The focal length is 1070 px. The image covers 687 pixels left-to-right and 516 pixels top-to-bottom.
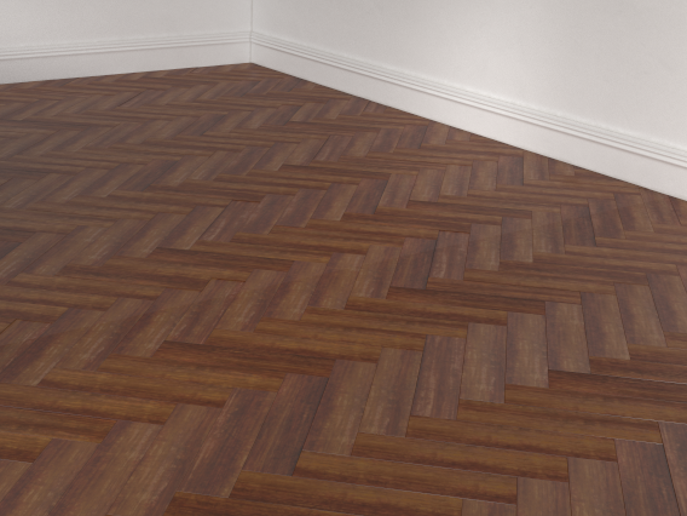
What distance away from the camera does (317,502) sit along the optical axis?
2.70 meters

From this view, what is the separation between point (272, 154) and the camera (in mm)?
5784

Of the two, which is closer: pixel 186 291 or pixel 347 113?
pixel 186 291

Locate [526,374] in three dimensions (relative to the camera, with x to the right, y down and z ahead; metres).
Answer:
(0.58, 0.37, 3.41)

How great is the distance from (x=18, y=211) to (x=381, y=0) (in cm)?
316

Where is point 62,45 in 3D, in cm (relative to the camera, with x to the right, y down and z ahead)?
(-197, -149, 742)

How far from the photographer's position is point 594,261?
14.5ft

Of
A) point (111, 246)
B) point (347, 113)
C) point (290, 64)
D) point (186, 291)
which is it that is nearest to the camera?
point (186, 291)

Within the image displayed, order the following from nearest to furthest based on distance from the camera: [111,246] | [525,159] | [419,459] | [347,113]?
1. [419,459]
2. [111,246]
3. [525,159]
4. [347,113]

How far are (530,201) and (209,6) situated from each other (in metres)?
3.80

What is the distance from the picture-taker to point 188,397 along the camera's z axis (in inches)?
125

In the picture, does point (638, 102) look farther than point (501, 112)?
No

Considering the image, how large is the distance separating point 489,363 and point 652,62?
2.50 m

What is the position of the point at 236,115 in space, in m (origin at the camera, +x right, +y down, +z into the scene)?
(-0.66, -0.88, 6.61)

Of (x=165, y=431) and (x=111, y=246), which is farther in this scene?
(x=111, y=246)

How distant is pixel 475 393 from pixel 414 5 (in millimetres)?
3945

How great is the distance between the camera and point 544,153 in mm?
5985

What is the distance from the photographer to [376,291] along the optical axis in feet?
13.2

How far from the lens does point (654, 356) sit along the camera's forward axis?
3581 mm

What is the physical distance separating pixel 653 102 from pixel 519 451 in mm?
2917

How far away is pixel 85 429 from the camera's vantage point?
298cm

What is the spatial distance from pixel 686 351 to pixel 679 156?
189 centimetres

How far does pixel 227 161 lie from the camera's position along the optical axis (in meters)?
5.61
